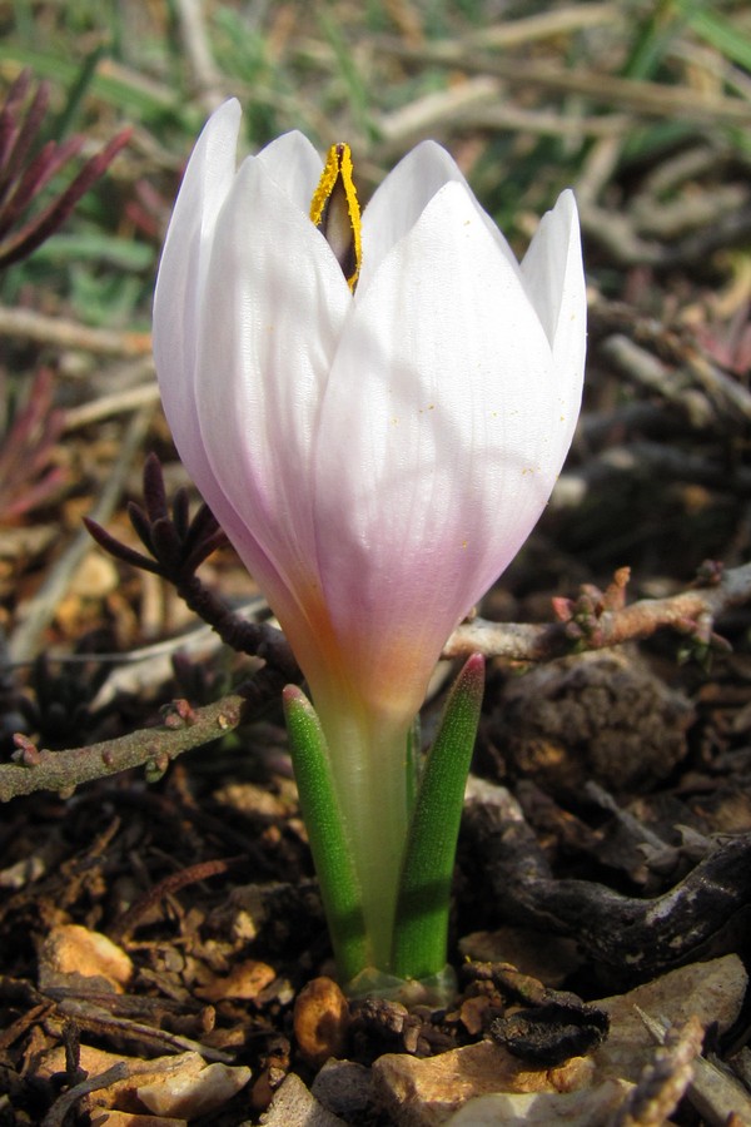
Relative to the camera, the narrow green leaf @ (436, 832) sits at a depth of 0.104 m.
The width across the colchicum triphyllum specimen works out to 0.021 m.
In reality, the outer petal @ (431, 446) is 0.013 m wide.
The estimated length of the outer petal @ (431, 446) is 0.029 m.
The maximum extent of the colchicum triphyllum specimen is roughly 0.047 m.
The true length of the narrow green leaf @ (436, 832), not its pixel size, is 0.020 m.
